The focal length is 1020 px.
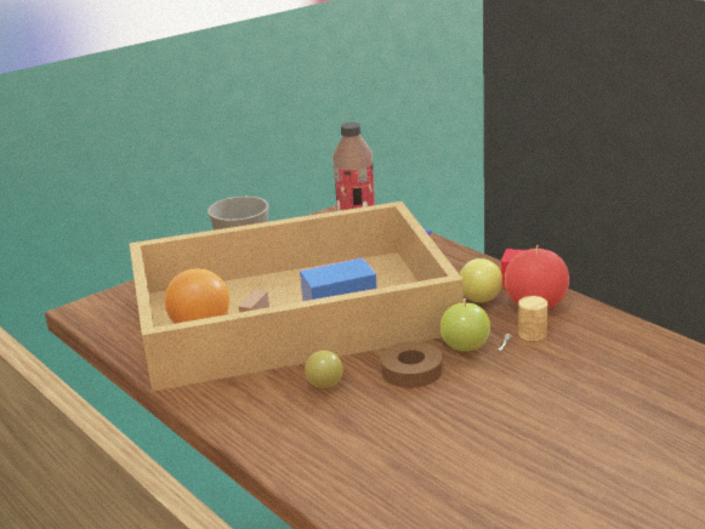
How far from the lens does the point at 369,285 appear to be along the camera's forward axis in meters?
1.28

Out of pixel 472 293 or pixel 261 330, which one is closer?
pixel 261 330

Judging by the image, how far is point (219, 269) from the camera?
1413mm

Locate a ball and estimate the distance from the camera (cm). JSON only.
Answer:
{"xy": [323, 369], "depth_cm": 114.1}

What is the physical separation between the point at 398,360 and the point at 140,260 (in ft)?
1.25

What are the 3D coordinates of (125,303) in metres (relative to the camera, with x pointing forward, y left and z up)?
(1.386, 0.305, -0.053)

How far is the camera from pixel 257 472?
103.5 centimetres

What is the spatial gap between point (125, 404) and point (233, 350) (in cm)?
147.8

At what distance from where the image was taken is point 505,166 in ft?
5.99

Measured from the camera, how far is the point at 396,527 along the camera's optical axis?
0.95 meters

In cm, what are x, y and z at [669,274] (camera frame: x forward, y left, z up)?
(161.1, -50.5, -1.6)

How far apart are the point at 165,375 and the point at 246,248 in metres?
0.28

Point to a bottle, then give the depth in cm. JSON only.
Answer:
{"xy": [353, 170], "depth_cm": 153.8}

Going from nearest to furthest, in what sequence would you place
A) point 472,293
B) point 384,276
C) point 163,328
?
point 163,328, point 472,293, point 384,276

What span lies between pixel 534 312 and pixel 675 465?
0.902ft

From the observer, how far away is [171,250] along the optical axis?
1.39 metres

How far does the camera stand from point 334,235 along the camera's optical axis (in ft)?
4.71

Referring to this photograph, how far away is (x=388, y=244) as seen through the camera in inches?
57.51
